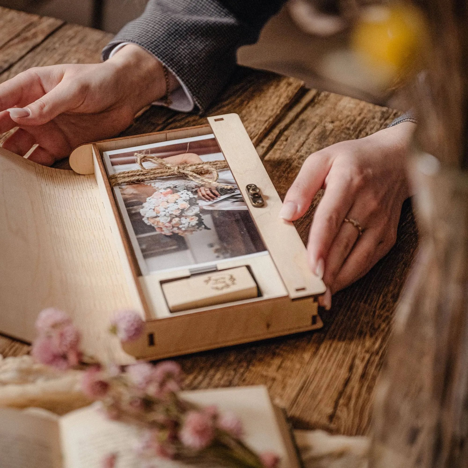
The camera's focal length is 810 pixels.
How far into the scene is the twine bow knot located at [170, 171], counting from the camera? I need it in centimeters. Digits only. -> 65.9
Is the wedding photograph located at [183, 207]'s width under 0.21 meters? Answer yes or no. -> Yes.
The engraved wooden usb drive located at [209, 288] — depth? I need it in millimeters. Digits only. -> 552
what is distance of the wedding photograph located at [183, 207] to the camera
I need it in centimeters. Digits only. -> 62.3
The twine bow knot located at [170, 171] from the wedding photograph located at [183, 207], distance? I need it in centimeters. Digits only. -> 4.9
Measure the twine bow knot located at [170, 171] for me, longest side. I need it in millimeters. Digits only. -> 96
